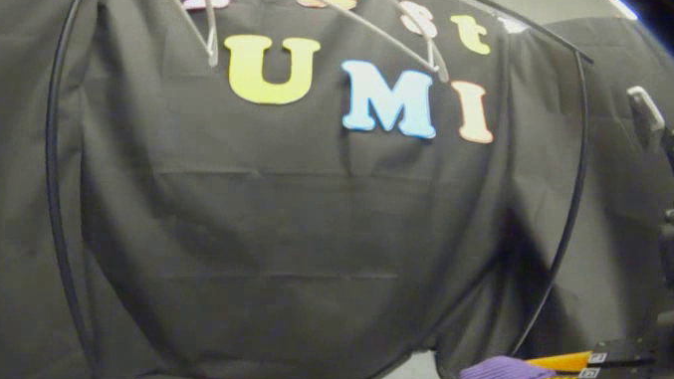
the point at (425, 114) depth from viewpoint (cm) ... 113
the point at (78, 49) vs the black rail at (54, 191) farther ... point at (78, 49)
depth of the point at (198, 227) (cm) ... 90
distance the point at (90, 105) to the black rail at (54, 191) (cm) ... 64
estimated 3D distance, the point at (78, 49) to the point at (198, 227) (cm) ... 86
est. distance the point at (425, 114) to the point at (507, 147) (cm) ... 40
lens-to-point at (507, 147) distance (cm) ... 119
